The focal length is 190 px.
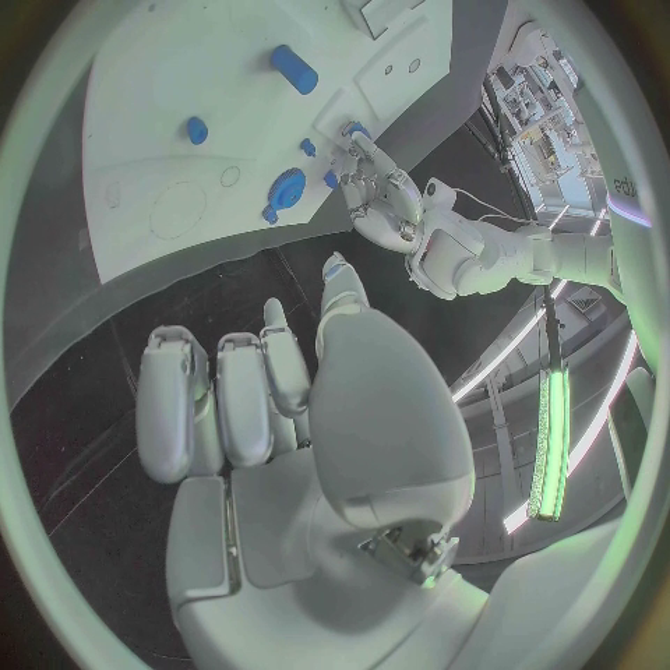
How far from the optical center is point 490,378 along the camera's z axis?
2.035 metres

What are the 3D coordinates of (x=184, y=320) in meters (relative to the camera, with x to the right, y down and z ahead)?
(-0.538, -0.043, 0.579)

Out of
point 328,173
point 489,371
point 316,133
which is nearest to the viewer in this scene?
point 316,133

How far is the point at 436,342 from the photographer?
106.4 cm

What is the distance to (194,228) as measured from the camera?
0.578 feet

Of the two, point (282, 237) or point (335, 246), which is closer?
point (282, 237)

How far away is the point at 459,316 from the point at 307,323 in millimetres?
930

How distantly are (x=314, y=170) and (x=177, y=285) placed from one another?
0.614 meters

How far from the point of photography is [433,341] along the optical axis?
106.2 cm

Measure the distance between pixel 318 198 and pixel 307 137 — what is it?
166 mm

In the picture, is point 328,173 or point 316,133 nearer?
point 316,133

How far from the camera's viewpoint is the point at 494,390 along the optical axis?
1952 millimetres

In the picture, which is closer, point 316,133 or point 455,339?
point 316,133

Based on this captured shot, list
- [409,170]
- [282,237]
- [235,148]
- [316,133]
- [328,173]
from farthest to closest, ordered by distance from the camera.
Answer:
[409,170] > [282,237] > [328,173] > [316,133] > [235,148]

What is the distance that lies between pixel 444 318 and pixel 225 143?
1201mm

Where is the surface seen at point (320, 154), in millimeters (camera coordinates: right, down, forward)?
(-13, -213, 228)

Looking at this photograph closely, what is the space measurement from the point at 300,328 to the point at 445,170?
2.877 feet

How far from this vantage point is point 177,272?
0.702 feet

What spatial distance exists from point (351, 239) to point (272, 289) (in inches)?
16.98

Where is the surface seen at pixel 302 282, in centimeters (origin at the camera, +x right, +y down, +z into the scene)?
(-13.9, -21.6, 95.1)

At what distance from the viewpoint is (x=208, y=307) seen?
647 mm

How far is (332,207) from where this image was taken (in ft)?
1.440

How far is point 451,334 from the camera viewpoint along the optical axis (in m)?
1.045
